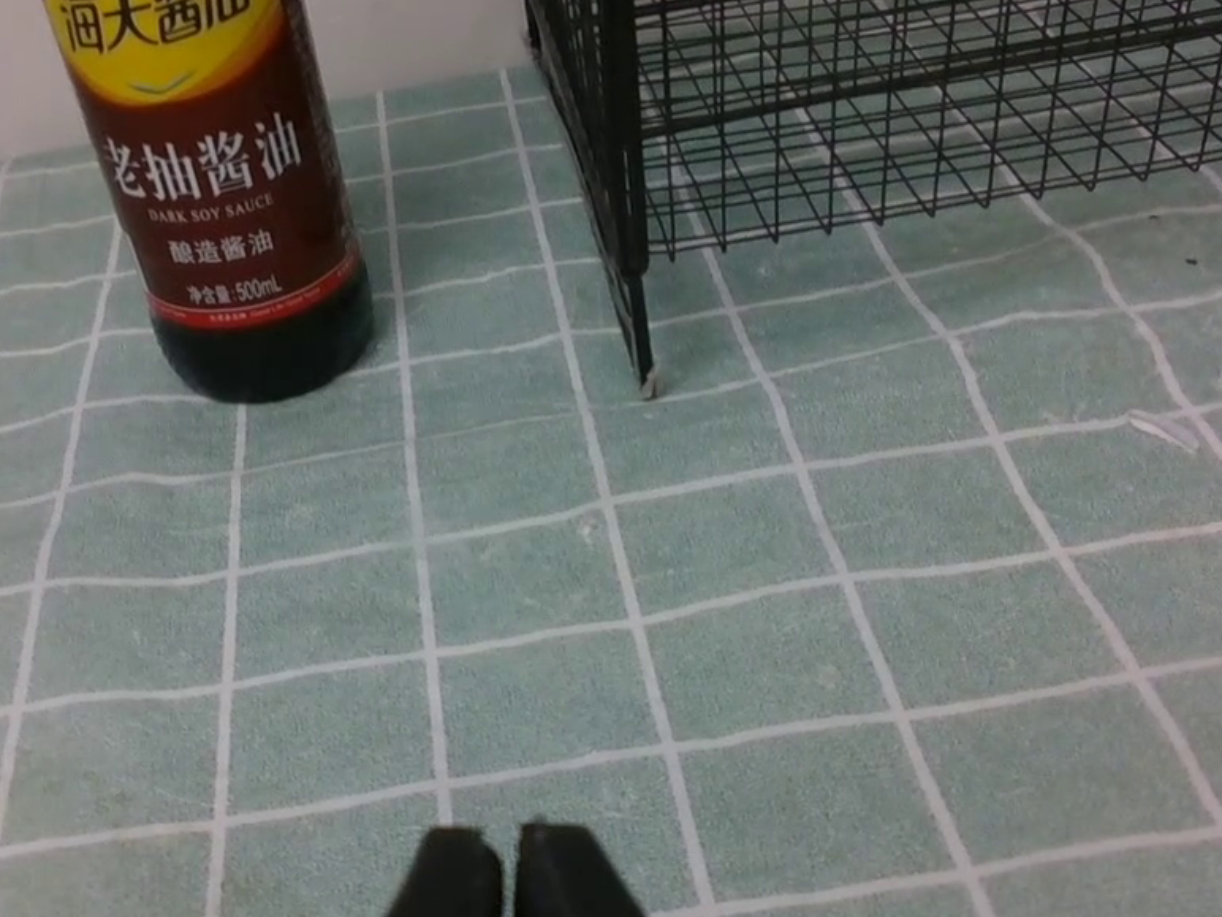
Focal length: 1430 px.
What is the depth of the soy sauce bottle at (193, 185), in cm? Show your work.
Actual size ≈ 5.8 cm
Endpoints: (114, 205), (336, 152)
Apparent size = √((336 - 114)² + (205 - 152)²) = 228 px
Distance = focal length × actual size / apparent size = 1430 × 5.8 / 228 = 36.4 cm
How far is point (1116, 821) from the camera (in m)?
0.271
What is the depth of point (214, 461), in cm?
38.7
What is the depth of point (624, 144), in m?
0.347
